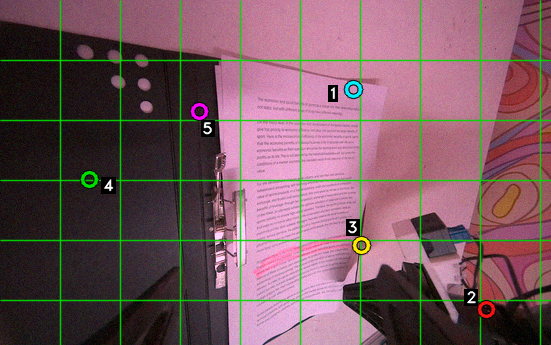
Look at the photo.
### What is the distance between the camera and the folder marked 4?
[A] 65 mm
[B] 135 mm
[B] 135 mm

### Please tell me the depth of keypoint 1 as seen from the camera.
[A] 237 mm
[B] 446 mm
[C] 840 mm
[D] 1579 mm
[A] 237 mm

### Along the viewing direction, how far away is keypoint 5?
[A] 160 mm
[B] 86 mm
[A] 160 mm

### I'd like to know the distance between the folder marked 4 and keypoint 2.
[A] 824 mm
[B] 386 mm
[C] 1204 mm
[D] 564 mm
[B] 386 mm

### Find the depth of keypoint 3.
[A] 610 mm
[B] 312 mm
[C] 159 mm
[B] 312 mm

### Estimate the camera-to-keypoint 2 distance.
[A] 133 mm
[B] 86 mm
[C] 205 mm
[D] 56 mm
[C] 205 mm

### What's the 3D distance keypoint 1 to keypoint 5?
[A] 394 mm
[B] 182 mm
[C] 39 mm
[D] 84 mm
[B] 182 mm

